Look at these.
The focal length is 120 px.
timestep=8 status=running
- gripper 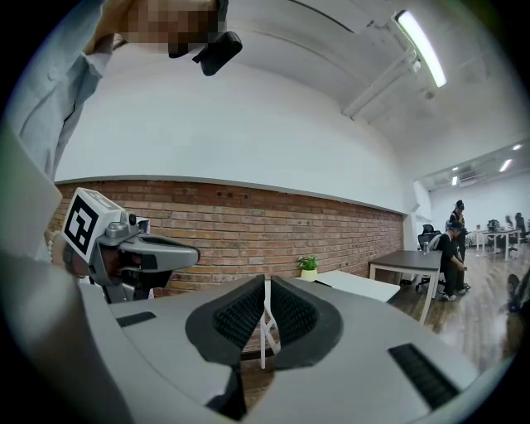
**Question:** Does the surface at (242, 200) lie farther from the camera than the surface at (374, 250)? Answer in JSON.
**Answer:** {"value": false}

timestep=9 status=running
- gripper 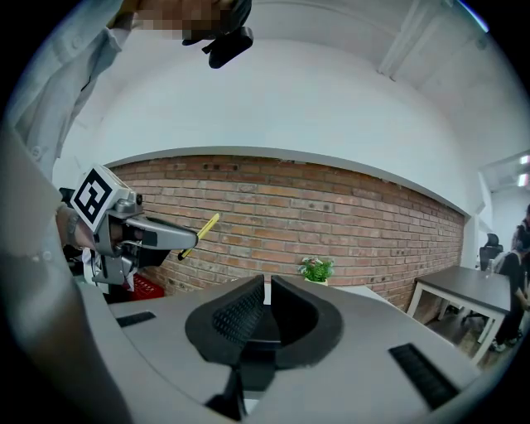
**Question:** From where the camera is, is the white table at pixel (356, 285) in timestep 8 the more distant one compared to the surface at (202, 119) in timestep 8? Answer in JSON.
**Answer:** {"value": false}

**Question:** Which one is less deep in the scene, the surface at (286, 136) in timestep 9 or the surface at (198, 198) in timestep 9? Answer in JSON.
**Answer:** {"value": "surface at (286, 136) in timestep 9"}

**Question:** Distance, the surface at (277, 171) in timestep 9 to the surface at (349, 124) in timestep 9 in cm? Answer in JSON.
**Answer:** {"value_cm": 53.4}

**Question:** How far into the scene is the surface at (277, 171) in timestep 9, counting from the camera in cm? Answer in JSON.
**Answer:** {"value_cm": 69.7}

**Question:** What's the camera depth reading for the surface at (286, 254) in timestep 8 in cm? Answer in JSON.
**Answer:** {"value_cm": 96.8}

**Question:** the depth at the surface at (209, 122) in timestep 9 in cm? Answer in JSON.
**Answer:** {"value_cm": 60.1}

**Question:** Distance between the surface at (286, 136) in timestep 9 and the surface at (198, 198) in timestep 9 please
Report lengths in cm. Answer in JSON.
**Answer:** {"value_cm": 61.1}

